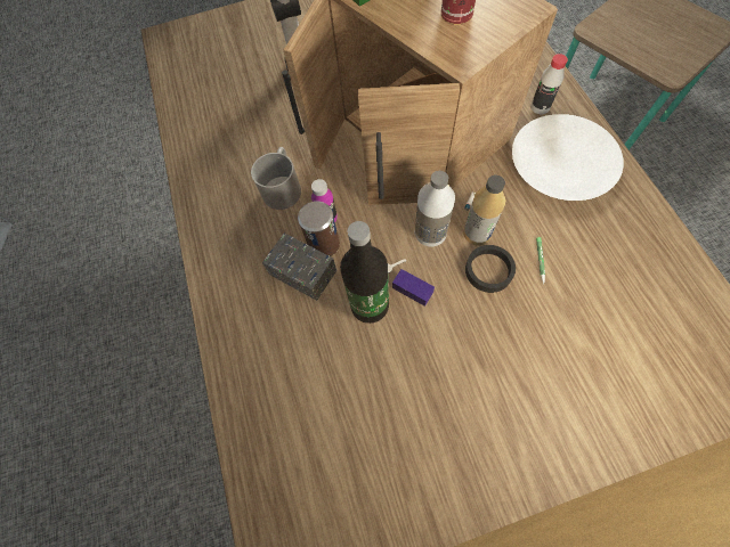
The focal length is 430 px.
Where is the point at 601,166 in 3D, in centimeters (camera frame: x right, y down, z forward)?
(51.7, -23.3, 94.4)

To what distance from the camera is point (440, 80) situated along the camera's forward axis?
40.11 inches

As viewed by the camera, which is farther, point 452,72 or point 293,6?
point 293,6

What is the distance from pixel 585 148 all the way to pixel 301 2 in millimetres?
877

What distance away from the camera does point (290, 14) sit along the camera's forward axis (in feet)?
3.195

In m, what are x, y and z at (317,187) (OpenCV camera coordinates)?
(-0.091, -0.166, 0.834)

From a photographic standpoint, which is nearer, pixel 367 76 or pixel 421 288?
pixel 421 288

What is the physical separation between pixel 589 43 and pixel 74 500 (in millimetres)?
2441

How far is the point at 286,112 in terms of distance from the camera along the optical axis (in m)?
1.072

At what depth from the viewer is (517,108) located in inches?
35.19

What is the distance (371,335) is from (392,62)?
0.649 m

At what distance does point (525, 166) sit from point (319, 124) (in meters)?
0.456

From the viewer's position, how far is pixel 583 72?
2119 millimetres

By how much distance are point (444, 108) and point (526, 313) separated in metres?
0.412

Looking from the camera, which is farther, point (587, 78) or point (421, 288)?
point (587, 78)

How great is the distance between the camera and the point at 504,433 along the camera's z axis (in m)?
0.748

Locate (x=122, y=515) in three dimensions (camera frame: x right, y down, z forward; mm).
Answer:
(-817, 817, 1457)

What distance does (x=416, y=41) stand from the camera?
701mm

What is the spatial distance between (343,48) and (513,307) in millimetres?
621

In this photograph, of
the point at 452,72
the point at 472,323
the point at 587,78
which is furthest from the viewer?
the point at 587,78

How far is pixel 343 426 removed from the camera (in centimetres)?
76.9

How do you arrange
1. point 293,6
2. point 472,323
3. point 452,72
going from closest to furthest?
point 452,72 < point 472,323 < point 293,6

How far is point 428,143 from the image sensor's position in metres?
0.765
